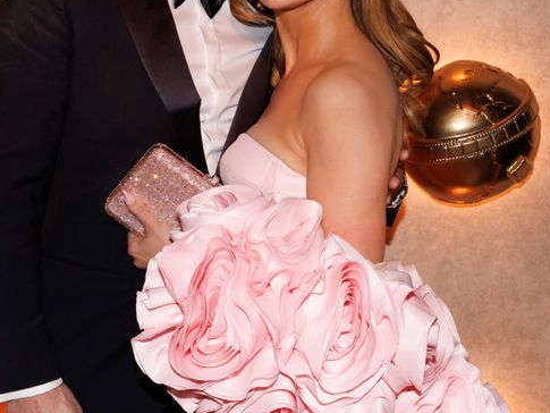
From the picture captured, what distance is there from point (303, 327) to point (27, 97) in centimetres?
82

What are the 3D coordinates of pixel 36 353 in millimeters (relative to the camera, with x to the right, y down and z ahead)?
(-492, 303, 2039)

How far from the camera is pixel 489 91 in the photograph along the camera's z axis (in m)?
2.70

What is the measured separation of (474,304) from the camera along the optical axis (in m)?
3.20

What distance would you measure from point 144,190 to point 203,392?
1.52 ft

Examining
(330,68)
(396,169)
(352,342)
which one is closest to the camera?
(352,342)

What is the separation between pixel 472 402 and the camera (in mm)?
1669

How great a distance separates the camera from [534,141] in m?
2.78

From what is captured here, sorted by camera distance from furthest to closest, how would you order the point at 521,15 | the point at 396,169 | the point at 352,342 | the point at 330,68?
1. the point at 521,15
2. the point at 396,169
3. the point at 330,68
4. the point at 352,342

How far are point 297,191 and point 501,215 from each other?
4.72 ft

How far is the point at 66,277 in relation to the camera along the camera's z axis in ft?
7.15

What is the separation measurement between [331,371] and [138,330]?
2.38 feet

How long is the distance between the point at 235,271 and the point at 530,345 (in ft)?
6.28

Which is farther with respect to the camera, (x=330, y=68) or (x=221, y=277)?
(x=330, y=68)

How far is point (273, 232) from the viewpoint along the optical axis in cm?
158

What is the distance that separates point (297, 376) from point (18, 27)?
0.97 meters

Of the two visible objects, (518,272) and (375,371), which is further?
(518,272)

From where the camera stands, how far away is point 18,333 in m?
2.03

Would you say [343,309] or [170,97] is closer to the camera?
[343,309]

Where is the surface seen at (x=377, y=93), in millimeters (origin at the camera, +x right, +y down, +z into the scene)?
(191, -212, 1871)

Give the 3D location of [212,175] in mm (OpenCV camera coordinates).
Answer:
(-138, -69, 2184)

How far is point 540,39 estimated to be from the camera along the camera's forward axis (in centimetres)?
309

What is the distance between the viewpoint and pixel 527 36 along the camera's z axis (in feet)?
10.1
